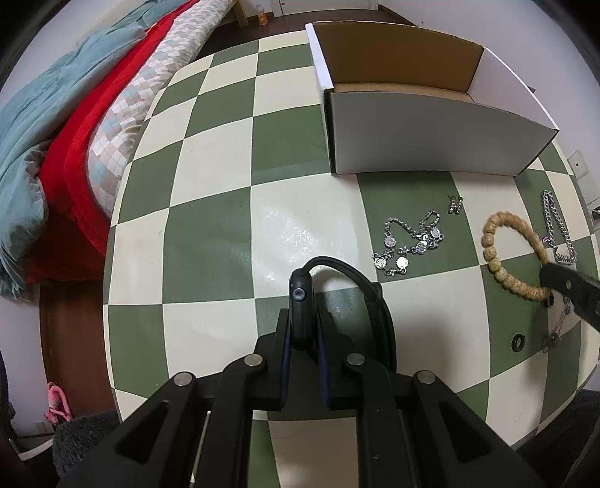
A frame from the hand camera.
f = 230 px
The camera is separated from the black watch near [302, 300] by 100mm.
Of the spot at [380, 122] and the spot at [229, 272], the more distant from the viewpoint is the spot at [229, 272].
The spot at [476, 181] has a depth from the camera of 136mm.
